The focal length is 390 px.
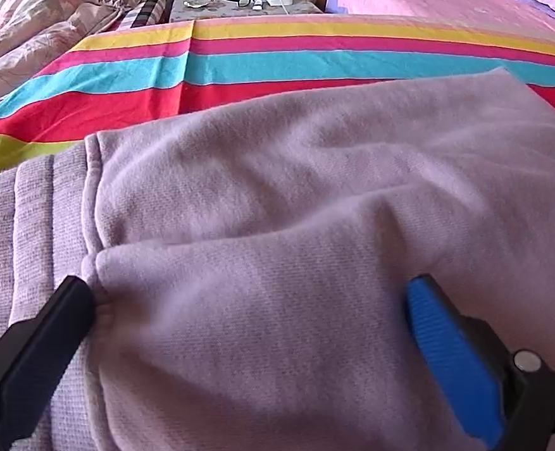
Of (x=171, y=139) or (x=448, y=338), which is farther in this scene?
(x=171, y=139)

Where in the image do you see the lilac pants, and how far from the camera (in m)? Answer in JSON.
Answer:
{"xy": [314, 213], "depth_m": 0.130}

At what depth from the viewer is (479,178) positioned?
144mm

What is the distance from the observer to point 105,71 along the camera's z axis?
0.323 meters

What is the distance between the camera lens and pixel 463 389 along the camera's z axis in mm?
79

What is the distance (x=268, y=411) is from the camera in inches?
3.46

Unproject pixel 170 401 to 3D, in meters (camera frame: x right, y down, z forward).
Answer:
(-0.025, 0.043, 0.085)

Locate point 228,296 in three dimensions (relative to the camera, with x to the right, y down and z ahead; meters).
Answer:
(-0.013, 0.019, 0.103)

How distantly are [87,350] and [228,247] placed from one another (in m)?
0.050

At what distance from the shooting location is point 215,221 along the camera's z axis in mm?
124

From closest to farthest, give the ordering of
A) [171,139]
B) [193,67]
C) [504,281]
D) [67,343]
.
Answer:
[67,343] < [504,281] < [171,139] < [193,67]

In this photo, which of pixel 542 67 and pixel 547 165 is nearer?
pixel 547 165

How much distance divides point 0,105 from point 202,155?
0.297m

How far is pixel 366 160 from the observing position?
151mm

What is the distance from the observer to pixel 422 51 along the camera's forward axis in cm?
37.4

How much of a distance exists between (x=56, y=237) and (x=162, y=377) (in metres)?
0.067

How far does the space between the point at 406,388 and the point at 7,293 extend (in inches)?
5.14

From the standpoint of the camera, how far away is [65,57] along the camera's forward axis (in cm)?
34.6
